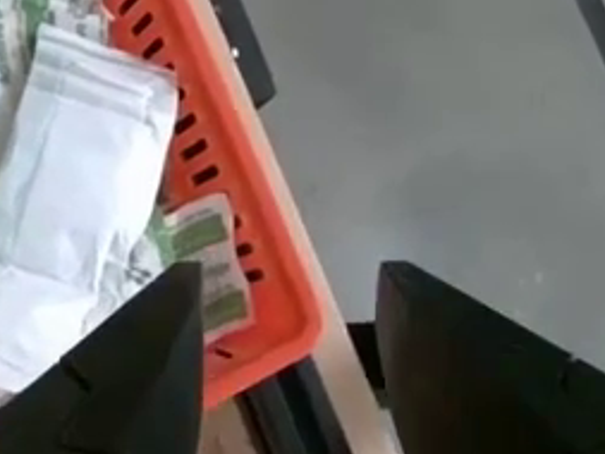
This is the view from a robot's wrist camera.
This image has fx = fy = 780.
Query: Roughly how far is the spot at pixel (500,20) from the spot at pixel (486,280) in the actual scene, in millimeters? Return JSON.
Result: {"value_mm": 500}
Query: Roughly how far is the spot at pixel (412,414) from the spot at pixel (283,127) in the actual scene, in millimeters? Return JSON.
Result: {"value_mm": 1153}
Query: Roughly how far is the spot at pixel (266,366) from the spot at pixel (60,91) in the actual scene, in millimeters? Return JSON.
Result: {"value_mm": 76}
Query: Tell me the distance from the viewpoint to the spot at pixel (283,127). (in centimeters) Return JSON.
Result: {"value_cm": 123.1}
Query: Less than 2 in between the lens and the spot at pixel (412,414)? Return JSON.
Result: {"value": false}
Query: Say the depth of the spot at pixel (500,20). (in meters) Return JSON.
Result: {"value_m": 1.478}
